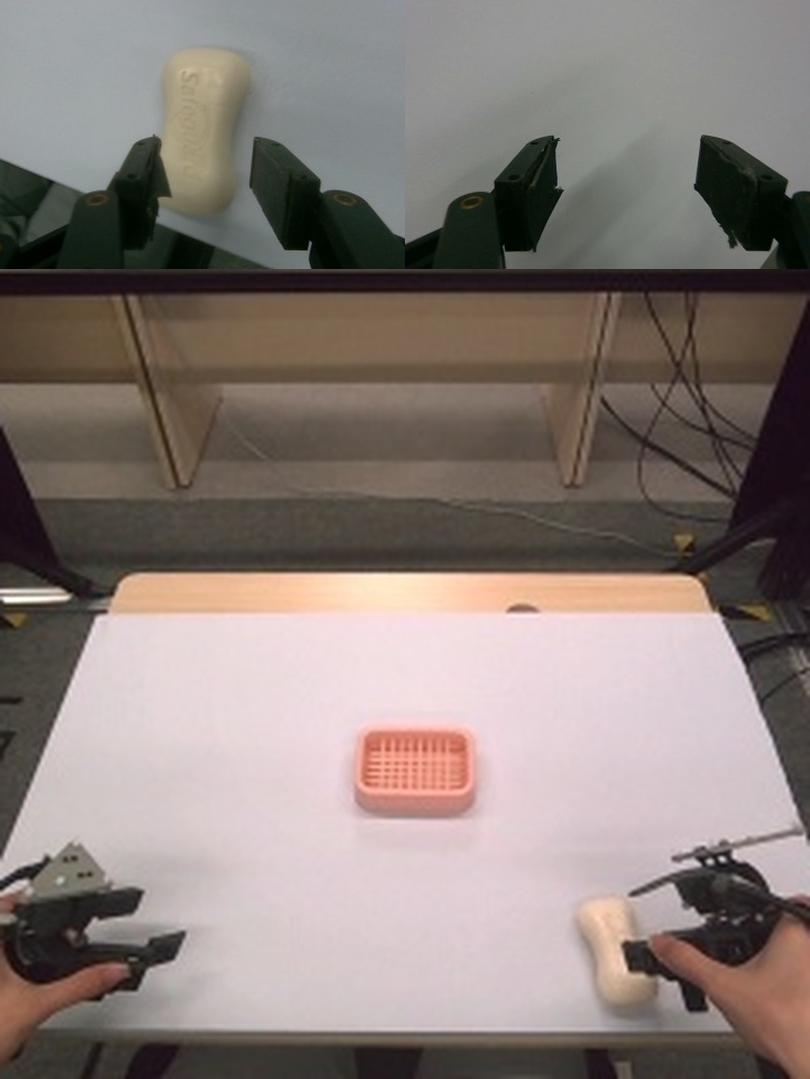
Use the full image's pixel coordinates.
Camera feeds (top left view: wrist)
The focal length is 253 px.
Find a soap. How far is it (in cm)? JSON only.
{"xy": [204, 133], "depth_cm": 14.6}
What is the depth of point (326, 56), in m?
0.152
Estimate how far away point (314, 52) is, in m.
0.153
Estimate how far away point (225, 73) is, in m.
0.144
